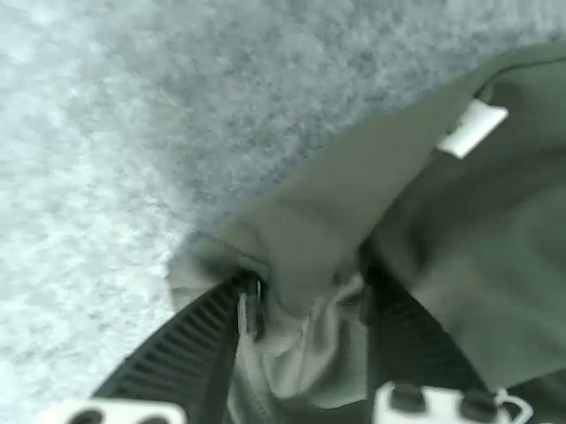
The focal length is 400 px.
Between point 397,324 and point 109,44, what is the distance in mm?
104

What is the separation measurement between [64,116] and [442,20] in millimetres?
107

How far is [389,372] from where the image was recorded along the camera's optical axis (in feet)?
0.280

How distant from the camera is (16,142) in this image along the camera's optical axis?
11.8cm

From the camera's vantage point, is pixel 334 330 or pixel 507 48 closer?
pixel 507 48

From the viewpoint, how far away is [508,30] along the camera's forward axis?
0.345 feet

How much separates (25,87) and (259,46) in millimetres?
66

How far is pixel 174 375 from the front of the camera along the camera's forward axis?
86mm

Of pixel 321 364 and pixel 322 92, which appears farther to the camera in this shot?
pixel 321 364

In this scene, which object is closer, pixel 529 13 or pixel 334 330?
pixel 529 13

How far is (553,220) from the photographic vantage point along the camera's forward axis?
0.376 feet

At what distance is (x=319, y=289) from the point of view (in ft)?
0.403

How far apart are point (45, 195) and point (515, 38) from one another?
0.466 ft

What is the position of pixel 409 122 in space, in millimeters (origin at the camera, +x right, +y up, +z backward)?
(34, 24, -107)

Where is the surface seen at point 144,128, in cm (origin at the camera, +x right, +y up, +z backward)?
(-3.9, 2.4, -11.5)

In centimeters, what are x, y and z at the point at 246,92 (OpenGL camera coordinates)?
(-1.0, 3.4, -11.1)

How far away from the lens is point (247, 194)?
12.2 centimetres

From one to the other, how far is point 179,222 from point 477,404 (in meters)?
0.093

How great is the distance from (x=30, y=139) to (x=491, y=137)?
0.130 m

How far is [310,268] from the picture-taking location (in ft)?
0.394

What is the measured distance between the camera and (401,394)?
0.075 metres
